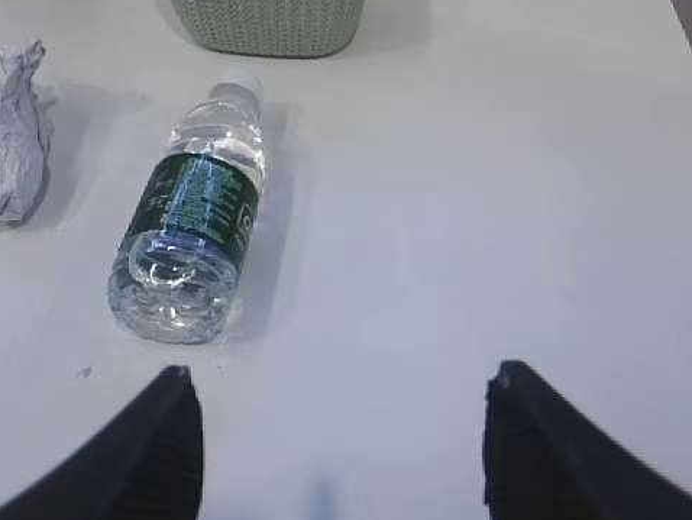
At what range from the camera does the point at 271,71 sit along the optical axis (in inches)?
20.00

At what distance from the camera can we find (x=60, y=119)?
1.531ft

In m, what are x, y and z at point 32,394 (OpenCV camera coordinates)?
(-0.153, 0.066, 0.352)

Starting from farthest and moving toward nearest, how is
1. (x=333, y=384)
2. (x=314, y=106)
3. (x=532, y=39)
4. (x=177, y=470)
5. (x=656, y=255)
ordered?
1. (x=532, y=39)
2. (x=314, y=106)
3. (x=656, y=255)
4. (x=333, y=384)
5. (x=177, y=470)

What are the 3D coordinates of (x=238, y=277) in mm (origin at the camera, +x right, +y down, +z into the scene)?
(-55, 9, 362)

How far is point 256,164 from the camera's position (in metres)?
0.395

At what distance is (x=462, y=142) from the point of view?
47.3 cm

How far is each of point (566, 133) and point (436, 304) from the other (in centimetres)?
17.3

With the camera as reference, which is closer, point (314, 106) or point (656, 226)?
point (656, 226)

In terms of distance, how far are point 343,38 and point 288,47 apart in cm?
4.0

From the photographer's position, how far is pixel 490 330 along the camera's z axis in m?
0.387

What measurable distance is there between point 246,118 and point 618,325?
0.241 meters

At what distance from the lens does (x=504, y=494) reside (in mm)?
110

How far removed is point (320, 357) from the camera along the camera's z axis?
0.372m

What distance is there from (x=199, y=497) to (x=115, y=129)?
0.390 metres

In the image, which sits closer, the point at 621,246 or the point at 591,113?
the point at 621,246

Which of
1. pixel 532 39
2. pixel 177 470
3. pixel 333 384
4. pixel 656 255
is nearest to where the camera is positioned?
pixel 177 470

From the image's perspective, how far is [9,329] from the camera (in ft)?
1.223

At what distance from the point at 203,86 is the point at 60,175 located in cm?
11.8

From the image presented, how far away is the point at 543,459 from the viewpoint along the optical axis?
0.302 ft

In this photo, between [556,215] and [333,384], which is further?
[556,215]

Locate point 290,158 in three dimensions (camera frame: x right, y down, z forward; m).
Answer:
(-0.036, -0.066, 0.457)

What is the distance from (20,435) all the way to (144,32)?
31.2cm
